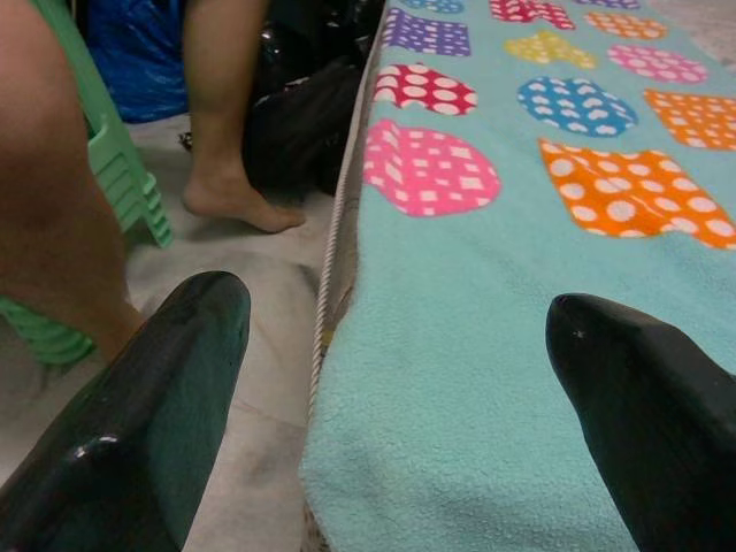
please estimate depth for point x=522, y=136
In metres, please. Approx. 0.448 metres.
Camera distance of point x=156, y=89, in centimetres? Approx. 115.3 centimetres.
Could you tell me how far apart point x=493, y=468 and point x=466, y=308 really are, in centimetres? Approx. 9.4 centimetres.
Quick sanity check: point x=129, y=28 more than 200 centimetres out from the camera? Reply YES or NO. NO.
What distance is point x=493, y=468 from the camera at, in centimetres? Approx. 21.0 centimetres.
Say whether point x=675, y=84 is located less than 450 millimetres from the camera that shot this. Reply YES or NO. NO.
